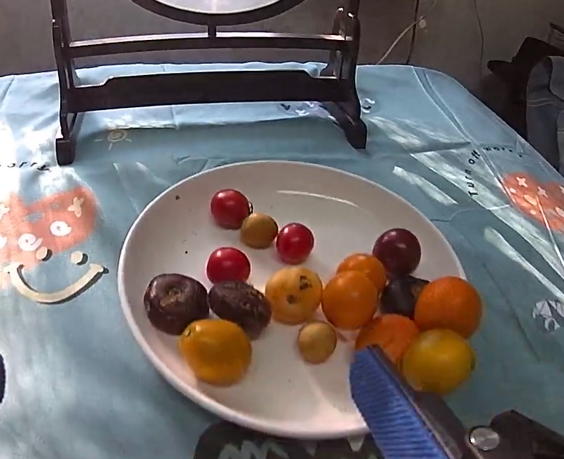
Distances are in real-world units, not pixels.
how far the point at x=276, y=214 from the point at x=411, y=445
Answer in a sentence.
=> Measured in 3D, the distance from the point at x=276, y=214 to the point at x=411, y=445 is 0.300 m.
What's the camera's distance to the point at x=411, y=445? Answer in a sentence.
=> The point at x=411, y=445 has a depth from the camera of 0.085 m.
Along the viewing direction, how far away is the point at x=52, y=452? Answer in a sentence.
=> The point at x=52, y=452 lies at roughly 0.197 m from the camera.
